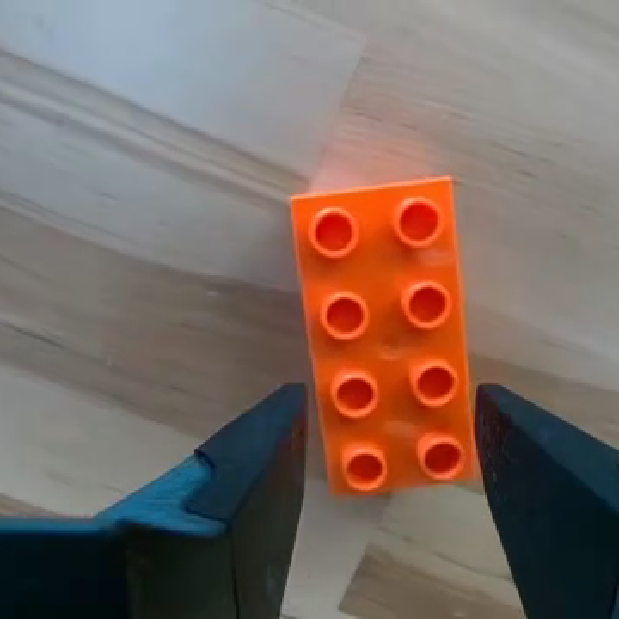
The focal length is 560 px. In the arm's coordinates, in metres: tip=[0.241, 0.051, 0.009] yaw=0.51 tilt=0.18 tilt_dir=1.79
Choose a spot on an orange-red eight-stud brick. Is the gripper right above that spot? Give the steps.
Orange-red eight-stud brick: pixel (380, 310)
Going straight down, the gripper lands at: (400, 410)
Gap right in the image ≈ -0.004 m
Gap up in the image ≈ 0.020 m
Image right, in the arm's axes = (cos(yaw), sin(yaw)) = (cos(0.51), sin(0.51)) = (0.873, 0.488)
Image up, in the arm's axes = (-sin(yaw), cos(yaw)) = (-0.488, 0.873)
Move = gap right × image right + gap up × image up = -0.004 × (0.873, 0.488) + 0.020 × (-0.488, 0.873) = (-0.013, 0.016) m
New position = tip + move = (0.241, 0.051) + (-0.013, 0.016) = (0.228, 0.067) m
Distance to move = √((-0.013)² + 0.016²) = 0.021 m
Lined up (within 0.02 m)? 0.021 ≥ 0.02, so no
